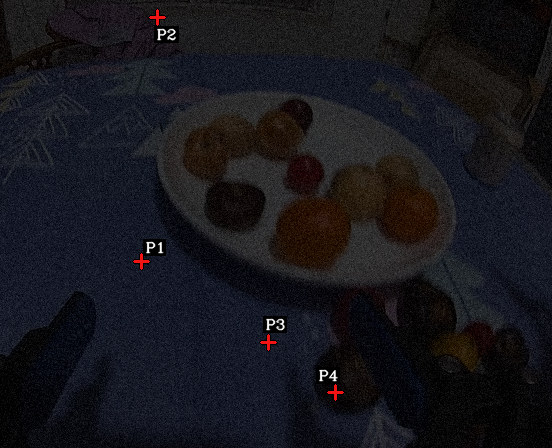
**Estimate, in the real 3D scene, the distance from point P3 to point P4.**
5.1 cm

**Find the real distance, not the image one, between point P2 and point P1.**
125.5 cm

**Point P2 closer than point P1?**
No

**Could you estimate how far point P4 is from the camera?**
15.5 cm

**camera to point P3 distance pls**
18.4 cm

